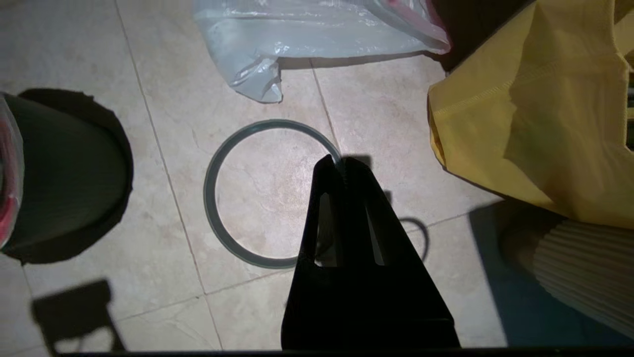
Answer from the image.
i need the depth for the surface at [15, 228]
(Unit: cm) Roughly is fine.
36 cm
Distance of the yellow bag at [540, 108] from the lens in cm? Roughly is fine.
34 cm
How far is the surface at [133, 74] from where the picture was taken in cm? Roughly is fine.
57 cm
